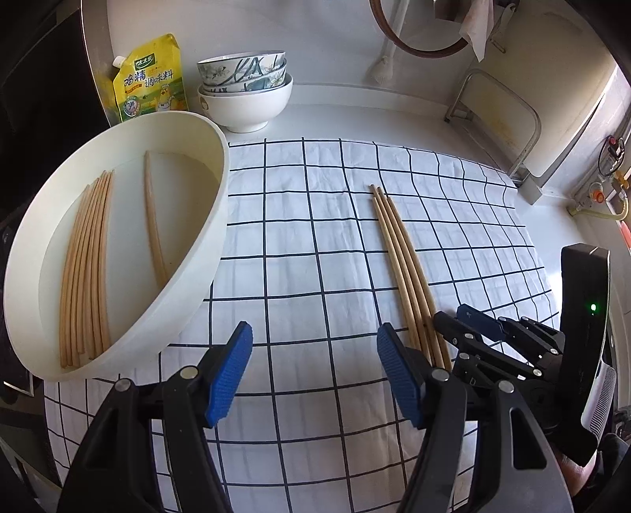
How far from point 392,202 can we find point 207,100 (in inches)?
10.46

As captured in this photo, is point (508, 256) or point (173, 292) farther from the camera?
point (508, 256)

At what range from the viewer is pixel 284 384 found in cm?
16.5

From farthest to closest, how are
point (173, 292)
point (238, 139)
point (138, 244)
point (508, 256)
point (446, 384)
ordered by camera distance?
point (238, 139) > point (508, 256) > point (138, 244) > point (173, 292) > point (446, 384)

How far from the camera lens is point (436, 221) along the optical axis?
0.26m

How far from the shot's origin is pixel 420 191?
0.932 feet

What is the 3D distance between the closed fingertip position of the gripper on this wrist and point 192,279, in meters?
0.08

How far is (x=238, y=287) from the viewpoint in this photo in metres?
0.20

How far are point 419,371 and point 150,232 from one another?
9.04 inches

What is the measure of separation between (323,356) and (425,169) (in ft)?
0.90

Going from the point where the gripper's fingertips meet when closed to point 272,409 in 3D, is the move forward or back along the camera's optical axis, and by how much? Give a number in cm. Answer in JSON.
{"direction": "forward", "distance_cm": 2.4}

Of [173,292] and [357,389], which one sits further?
[357,389]

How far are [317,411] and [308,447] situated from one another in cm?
3.1

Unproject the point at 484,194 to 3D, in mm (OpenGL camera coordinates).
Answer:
(271, 112, -305)

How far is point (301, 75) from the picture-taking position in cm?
33.0

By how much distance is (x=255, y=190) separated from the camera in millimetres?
250

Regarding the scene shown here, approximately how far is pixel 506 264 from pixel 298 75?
0.44 meters

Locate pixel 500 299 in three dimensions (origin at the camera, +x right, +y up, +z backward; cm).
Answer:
(21.8, -4.1, -22.1)

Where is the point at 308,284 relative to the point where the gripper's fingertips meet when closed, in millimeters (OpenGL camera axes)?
(-5, 18, -75)

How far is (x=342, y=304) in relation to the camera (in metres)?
0.20

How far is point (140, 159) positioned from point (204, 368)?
296mm

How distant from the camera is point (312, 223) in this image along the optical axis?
0.778 feet

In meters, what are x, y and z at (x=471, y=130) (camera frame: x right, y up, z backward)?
(0.345, 0.296, -0.390)

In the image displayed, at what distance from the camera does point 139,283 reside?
16.2cm

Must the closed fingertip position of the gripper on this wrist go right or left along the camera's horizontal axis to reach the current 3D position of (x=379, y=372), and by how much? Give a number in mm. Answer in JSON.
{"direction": "right", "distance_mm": 52}

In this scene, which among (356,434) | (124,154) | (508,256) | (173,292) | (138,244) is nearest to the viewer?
(173,292)

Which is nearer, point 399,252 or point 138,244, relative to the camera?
point 138,244
